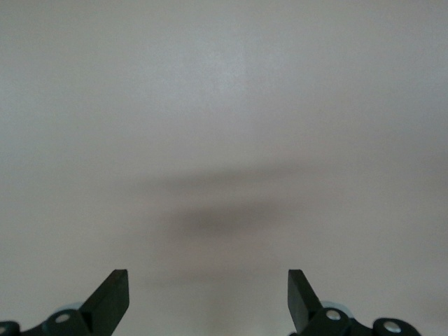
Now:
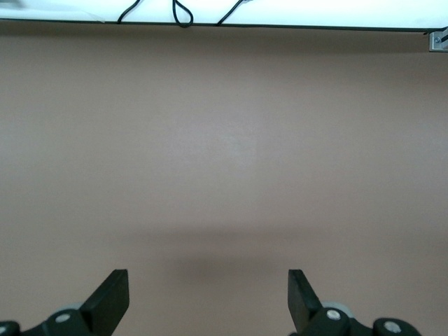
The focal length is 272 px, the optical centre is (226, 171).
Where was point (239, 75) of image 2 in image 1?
out of view
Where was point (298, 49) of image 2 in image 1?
out of view
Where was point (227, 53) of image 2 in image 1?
out of view
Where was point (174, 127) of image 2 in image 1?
[139, 38]
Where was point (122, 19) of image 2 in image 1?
out of view
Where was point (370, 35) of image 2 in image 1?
out of view
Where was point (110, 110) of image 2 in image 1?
[56, 25]
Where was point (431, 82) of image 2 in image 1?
out of view
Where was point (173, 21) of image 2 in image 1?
out of view
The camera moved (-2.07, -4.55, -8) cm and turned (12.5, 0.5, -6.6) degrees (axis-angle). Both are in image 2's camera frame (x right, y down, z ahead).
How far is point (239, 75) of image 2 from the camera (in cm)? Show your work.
Same point in image 1: out of view, so can't triangulate
Depth by eye ≈ 58.2 cm
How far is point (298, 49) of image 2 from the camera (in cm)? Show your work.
Same point in image 1: out of view, so can't triangulate
Depth by eye ≈ 58.5 cm
